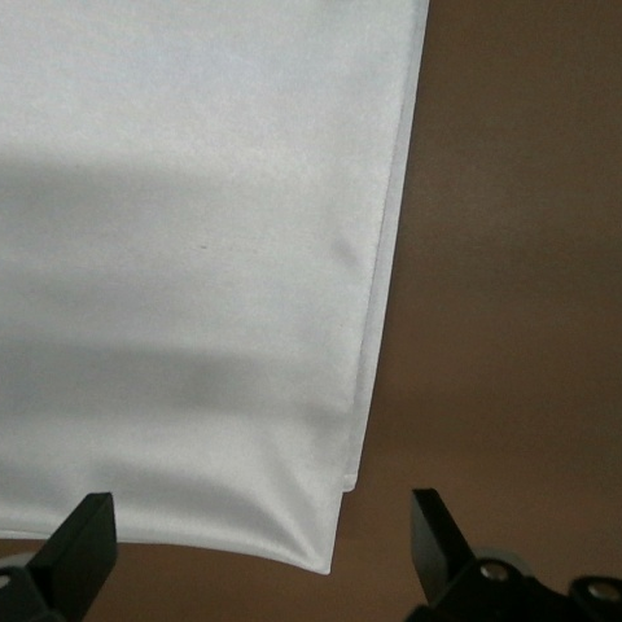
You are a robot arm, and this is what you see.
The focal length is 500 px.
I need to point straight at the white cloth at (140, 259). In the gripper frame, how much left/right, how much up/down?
Move the gripper 6.1 centimeters to the left and 7.6 centimeters up.
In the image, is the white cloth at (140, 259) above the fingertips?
Yes.
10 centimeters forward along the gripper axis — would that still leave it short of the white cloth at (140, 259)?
no
